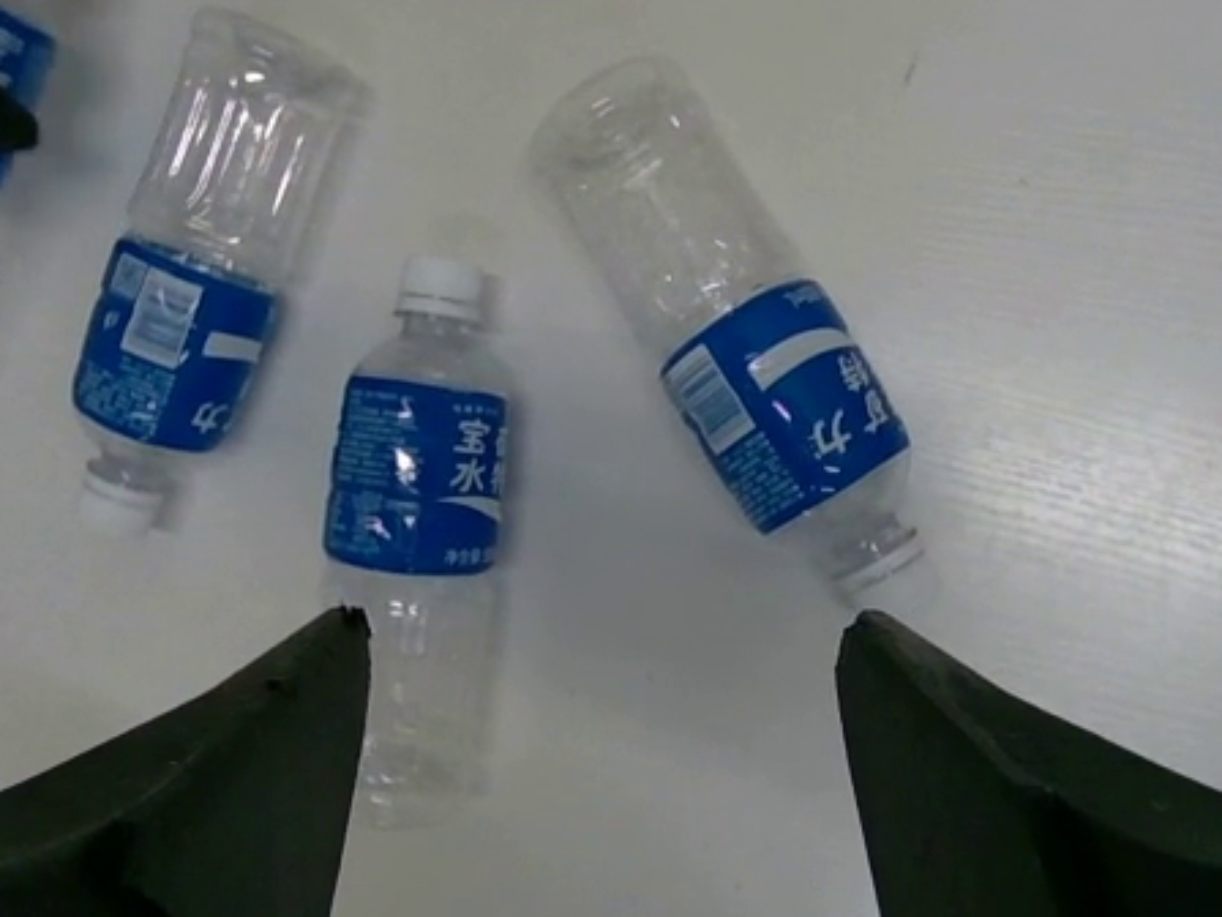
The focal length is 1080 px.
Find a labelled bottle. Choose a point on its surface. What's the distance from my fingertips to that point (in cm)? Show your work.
Where the fingertips would meet: pixel (602, 631), depth ≈ 14.9 cm
Labelled bottle: pixel (781, 399), depth ≈ 34.0 cm
Ahead = object depth - fingertip depth = 34.0 - 14.9 = 19.1 cm
Right of the fingertips ≈ 5.3 cm
Down from the fingertips ≈ -4.5 cm
Straight-line distance = √(ahead² + right² + down²) = √(19.1² + 5.3² + (-4.5)²) = 20.3 cm
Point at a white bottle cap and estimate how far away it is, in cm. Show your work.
Position in the image: (443, 285)
Edge pixels: (402, 283), (480, 292)
Size in pixels = √((480 - 402)² + (292 - 283)²) = 79 px
Real size ≈ 2.9 cm
Depth = focal length × real size / size in pixels = 1080 × 2.9 / 79 = 39.6 cm
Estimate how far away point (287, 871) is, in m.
0.11
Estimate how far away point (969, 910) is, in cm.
9.6
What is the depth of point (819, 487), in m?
0.34
